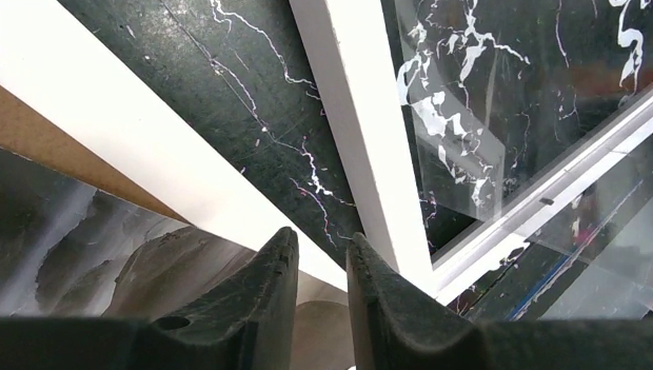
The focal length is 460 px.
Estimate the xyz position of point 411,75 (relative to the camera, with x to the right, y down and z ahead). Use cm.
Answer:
(3.6, -4.7, 19.5)

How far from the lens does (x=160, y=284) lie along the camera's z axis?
170mm

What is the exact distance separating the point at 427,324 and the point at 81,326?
2.14 inches

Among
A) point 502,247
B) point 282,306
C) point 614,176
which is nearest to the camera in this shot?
point 282,306

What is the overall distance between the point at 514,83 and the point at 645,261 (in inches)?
18.27

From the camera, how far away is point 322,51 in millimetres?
147

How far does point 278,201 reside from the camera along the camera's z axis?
187 mm

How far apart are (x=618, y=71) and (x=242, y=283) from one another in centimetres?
30.2

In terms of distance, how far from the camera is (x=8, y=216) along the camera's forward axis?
5.09 inches

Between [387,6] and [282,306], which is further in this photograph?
[387,6]

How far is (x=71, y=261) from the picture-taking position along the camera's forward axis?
5.76 inches

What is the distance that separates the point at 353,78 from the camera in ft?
0.479

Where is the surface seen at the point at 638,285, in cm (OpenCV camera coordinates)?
(41.6, 13.3, 59.9)

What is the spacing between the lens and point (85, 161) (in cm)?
13.5

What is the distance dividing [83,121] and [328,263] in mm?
124

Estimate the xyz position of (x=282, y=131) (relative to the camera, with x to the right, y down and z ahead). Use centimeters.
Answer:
(-1.6, -2.0, 17.2)

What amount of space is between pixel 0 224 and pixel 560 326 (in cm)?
14.6

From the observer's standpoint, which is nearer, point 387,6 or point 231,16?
point 231,16

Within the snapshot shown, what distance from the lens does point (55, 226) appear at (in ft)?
0.452

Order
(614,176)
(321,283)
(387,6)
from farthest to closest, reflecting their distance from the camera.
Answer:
(614,176), (321,283), (387,6)

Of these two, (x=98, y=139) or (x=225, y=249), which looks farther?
(x=225, y=249)

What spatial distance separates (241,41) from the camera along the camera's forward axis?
14.7 cm

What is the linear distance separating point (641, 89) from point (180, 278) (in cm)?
33.6
